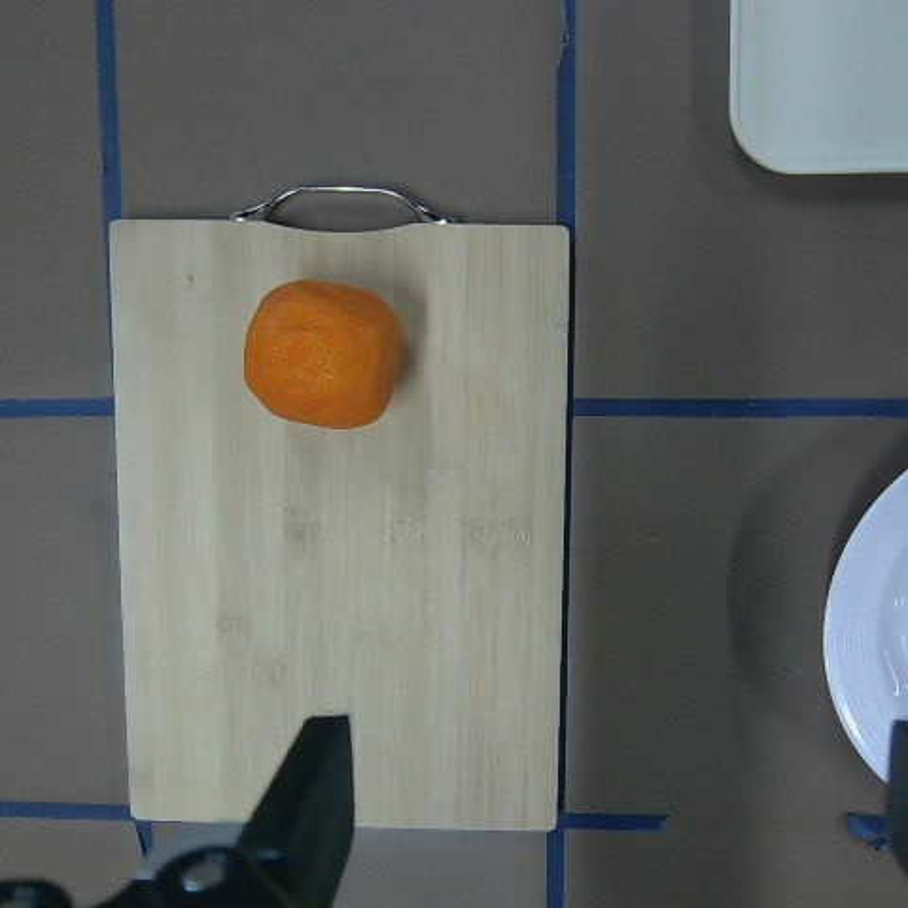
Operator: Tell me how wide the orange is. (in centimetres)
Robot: About 7 cm across.
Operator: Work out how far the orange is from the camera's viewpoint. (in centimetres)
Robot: 40 cm from the camera.
